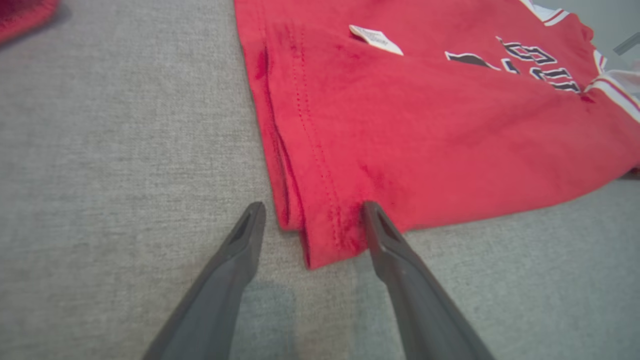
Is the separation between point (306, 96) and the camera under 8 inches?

yes

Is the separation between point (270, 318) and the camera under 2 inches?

no

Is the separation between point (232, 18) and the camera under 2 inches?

no

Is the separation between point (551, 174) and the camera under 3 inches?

no

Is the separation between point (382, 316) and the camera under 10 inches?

yes

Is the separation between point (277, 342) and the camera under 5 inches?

yes

